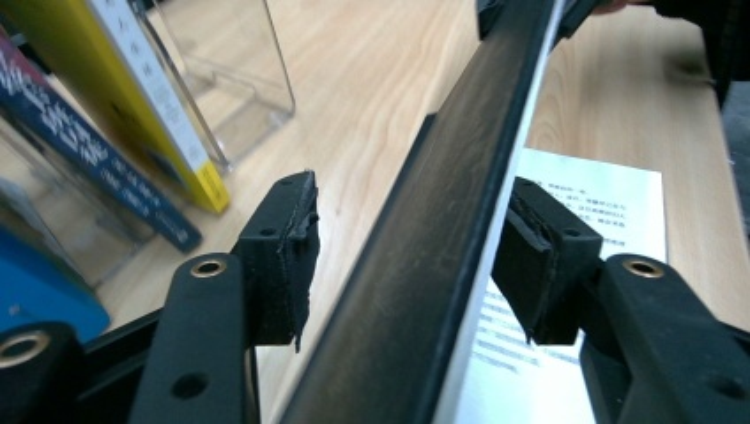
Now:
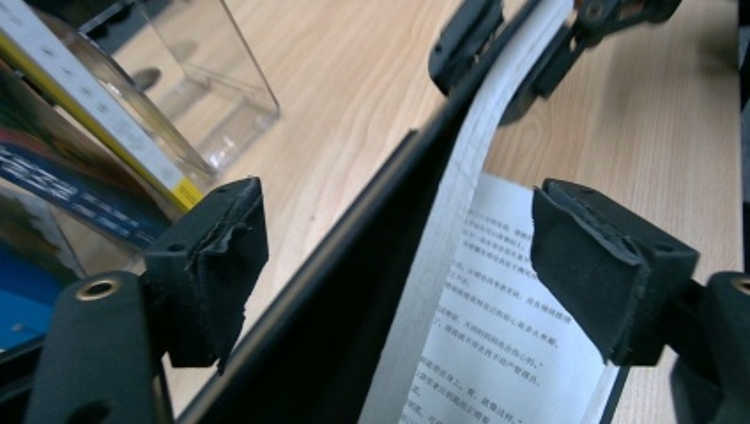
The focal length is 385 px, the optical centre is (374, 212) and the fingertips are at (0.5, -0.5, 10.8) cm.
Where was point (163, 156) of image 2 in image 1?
[193, 133]
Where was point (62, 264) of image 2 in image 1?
[51, 250]
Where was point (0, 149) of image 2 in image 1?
[43, 96]
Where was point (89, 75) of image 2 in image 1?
[140, 31]
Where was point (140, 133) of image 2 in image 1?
[177, 104]
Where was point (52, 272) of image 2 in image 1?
[45, 256]
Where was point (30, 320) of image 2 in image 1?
[30, 304]
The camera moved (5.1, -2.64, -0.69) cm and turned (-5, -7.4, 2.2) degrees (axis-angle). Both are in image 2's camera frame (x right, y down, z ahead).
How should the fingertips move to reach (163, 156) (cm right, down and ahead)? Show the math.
In image 1: (193, 133)
Lens distortion: small
Corrected for the turn = (193, 133) rotated by (5, 7.4, -2.2) degrees = (244, 108)
Parallax in x = 244 - 163 = 81 px
Pixels from centre = 244 - 374 = -130 px
Depth = (focal length × move right - pixels from centre × move ahead) / parallax = (385 × 5.1 - (-130) × (-0.69)) / 81 = (1963.5 - 89.7) / 81 = 1873.8 / 81 = 23.1 cm
Right of the camera = (x - centre x) × depth / focal length = (163 - 374) × 23.1 / 385 = -12.7 cm
Down from the camera = (y - centre y) × depth / focal length = (156 - 212) × 23.1 / 385 = -3.4 cm
Offset = (right, down, depth) - fingertips = (-12.7, -3.4, 23.1) - (0.5, -0.5, 10.8) = (-13.2, -2.9, 12.3) cm
If I closed now, would that point be between the fingertips? no
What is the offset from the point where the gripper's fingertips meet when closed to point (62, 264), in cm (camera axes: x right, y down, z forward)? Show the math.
In image 1: (51, 250)
Lens distortion: small
Corrected for the turn = (51, 250) rotated by (5, 7.4, -2.2) degrees = (130, 225)
Parallax in x = 130 - 62 = 68 px
Pixels from centre = 130 - 374 = -244 px
Depth = (focal length × move right - pixels from centre × move ahead) / parallax = (385 × 5.1 - (-244) × (-0.69)) / 68 = (1963.5 - 168.36) / 68 = 1795.14 / 68 = 26.4 cm
Right of the camera ≈ -21.7 cm
Down from the camera ≈ 3.6 cm
Offset = (right, down, depth) - fingertips = (-21.7, 3.6, 26.4) - (0.5, -0.5, 10.8) = (-22.2, 4.1, 15.6) cm
If I closed now, would that point be between the fingertips? no
